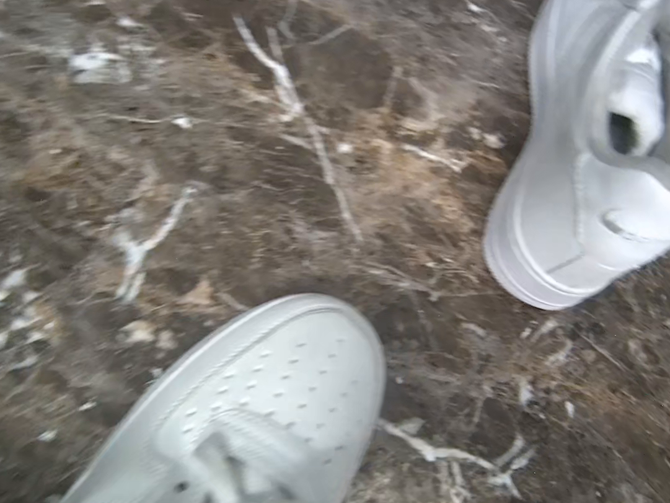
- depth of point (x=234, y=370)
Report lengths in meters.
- About 0.173 m from the camera.
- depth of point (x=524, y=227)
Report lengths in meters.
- About 0.229 m from the camera.
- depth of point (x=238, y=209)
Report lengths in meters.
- About 0.256 m from the camera.
